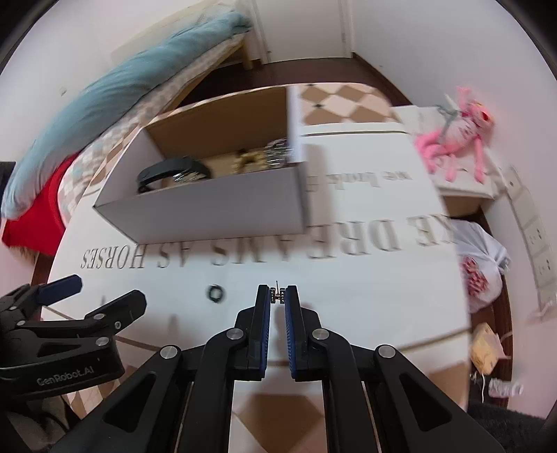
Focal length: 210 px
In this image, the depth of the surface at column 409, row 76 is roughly 77.5 cm.
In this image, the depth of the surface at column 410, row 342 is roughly 11.5 cm.
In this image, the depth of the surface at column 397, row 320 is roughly 12.5 cm.
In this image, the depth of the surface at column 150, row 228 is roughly 16.8 cm.
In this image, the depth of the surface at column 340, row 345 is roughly 6.7 cm.
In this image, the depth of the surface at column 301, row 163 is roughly 10.9 cm.
